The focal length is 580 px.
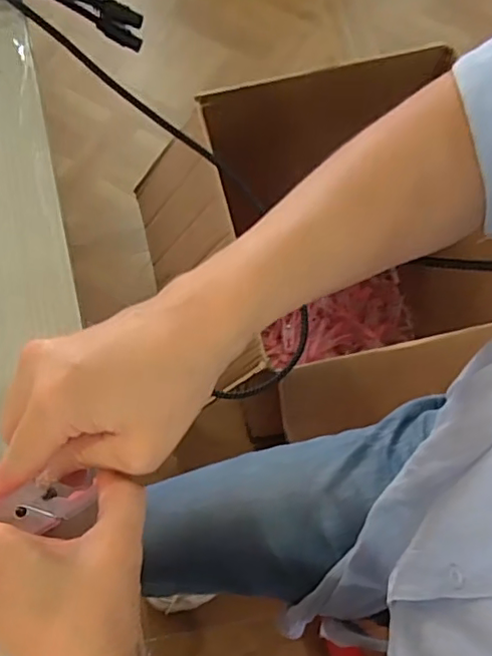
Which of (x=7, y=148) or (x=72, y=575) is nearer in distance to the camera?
(x=72, y=575)

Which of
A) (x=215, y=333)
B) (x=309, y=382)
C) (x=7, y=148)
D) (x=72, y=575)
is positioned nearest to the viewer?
(x=72, y=575)

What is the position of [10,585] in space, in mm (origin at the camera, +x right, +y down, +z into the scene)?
(-92, 101, 201)

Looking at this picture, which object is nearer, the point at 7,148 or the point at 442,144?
the point at 442,144

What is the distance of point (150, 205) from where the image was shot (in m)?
0.946

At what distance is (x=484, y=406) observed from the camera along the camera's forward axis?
28.5 cm

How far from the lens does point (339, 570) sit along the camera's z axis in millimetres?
453

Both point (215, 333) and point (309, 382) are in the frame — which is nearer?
point (215, 333)

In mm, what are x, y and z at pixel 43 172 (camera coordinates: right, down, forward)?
(-120, -88, 349)

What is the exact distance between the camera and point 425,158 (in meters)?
0.294

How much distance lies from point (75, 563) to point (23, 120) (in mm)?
277

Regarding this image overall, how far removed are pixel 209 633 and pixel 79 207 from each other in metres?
0.910

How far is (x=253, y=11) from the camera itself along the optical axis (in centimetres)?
150.0

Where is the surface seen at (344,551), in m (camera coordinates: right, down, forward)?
(0.080, 0.183, 0.456)

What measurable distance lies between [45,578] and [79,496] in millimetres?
52

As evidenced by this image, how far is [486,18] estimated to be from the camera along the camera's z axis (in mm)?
1550

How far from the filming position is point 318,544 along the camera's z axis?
0.463 metres

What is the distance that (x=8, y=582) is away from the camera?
0.202 m

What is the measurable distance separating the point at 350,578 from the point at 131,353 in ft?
1.045

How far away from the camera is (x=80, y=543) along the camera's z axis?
22.1 centimetres

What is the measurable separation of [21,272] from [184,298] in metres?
0.127

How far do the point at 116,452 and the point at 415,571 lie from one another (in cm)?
18.9

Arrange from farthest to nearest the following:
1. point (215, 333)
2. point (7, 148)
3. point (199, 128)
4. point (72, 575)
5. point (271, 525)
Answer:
point (199, 128)
point (271, 525)
point (7, 148)
point (215, 333)
point (72, 575)
